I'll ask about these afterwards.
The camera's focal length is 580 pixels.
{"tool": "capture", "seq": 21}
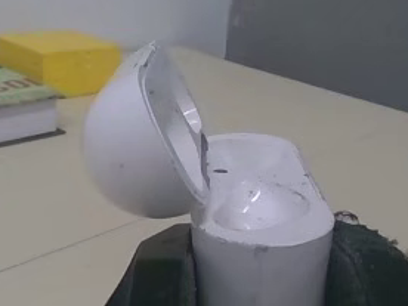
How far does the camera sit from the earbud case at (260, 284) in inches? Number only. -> 3.0
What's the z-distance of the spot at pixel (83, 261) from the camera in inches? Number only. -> 12.5
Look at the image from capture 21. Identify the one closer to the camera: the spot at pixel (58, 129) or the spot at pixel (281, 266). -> spot at pixel (281, 266)
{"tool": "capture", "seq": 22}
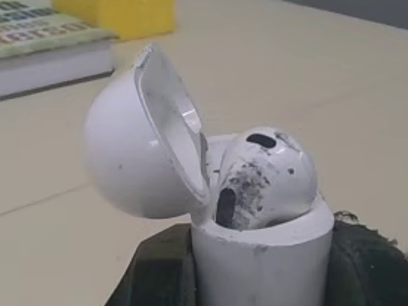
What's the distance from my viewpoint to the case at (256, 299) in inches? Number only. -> 3.0
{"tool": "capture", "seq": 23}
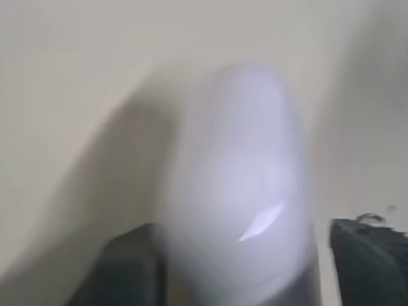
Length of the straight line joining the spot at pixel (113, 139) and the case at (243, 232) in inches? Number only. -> 2.0
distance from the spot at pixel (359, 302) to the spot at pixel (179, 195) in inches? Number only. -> 1.2
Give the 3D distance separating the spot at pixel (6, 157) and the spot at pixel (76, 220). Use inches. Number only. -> 0.6
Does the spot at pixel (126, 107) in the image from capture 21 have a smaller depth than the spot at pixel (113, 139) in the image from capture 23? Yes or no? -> yes
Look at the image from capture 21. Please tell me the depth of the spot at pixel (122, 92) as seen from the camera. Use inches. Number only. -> 3.1
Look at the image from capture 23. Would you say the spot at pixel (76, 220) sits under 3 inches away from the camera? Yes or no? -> no
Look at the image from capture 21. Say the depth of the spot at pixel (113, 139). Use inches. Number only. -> 3.0
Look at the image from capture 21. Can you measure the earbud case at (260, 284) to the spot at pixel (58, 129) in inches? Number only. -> 17.6
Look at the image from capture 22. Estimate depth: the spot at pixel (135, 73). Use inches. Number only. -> 3.0
